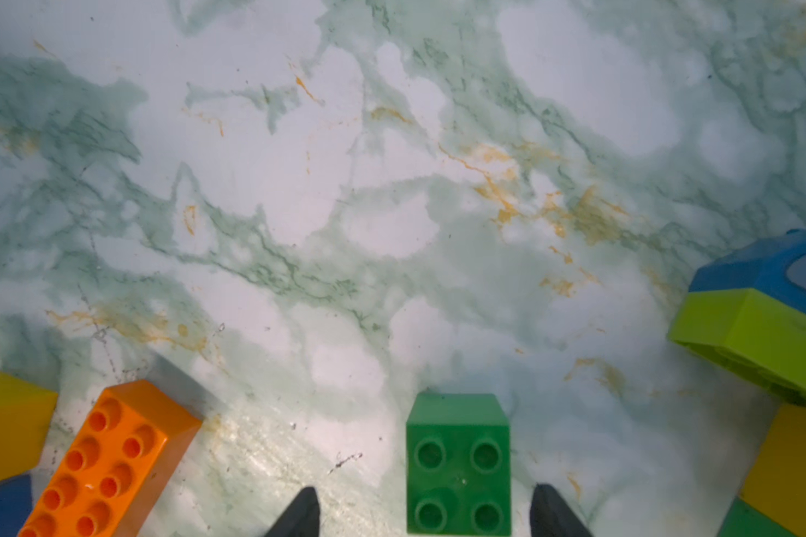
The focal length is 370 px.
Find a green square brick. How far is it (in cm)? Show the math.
Location: (458, 465)
Opposite edges: (407, 464), (510, 464)
Span in pixels = 510 - 407 = 103 px
Physical span ≈ 3.1 cm
Distance from the camera = focal length × physical span / span in pixels = 370 × 3.1 / 103 = 11.1 cm
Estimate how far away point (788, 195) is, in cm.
14.2
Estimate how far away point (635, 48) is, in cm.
14.8
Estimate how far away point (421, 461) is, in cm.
11.2
